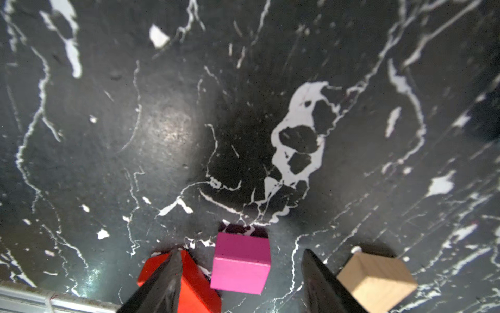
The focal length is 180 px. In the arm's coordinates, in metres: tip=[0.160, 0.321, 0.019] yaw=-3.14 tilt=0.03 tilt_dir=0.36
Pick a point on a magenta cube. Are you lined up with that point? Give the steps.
Magenta cube: pixel (241, 262)
Where the gripper would land: (243, 259)
Gap right in the image: about -0.001 m
Gap up in the image: about 0.002 m
Image right, in the arm's axes = (cos(yaw), sin(yaw)) = (cos(-3.14), sin(-3.14)) = (-1.000, -0.002)
Image up, in the arm's axes = (-sin(yaw), cos(yaw)) = (0.002, -1.000)
Move = gap right * image right + gap up * image up = -0.001 * (-1.000, -0.002) + 0.002 * (0.002, -1.000) = (0.001, -0.002) m
Target = tip + move = (0.160, 0.321) + (0.001, -0.002) = (0.161, 0.319) m
Length of the move = sqrt(0.001^2 + (-0.002)^2) = 0.002 m
Lined up (within 0.02 m)? 0.002 < 0.02, so yes
